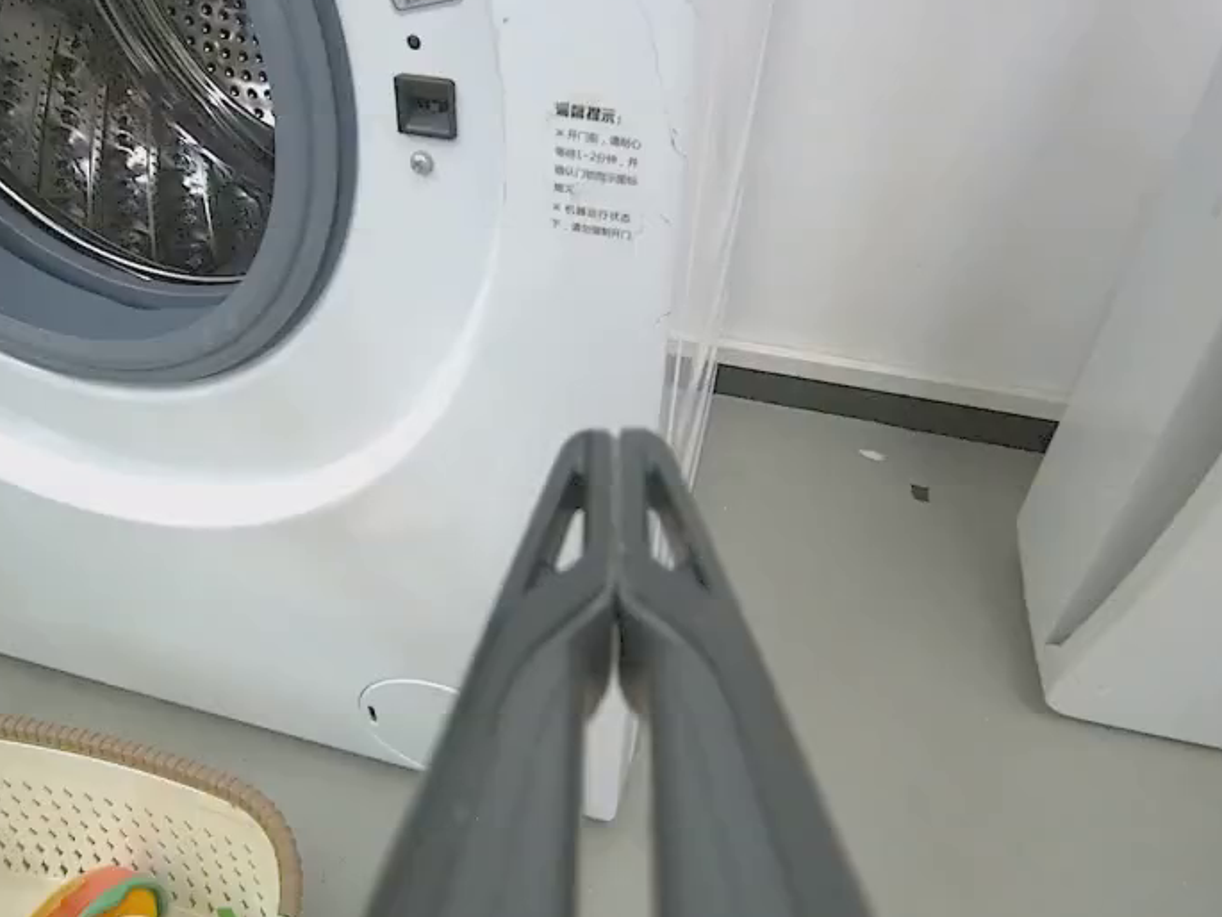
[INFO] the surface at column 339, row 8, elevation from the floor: 0.514 meters.
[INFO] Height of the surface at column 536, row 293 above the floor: 0.424 meters.
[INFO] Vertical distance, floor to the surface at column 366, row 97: 0.483 meters.
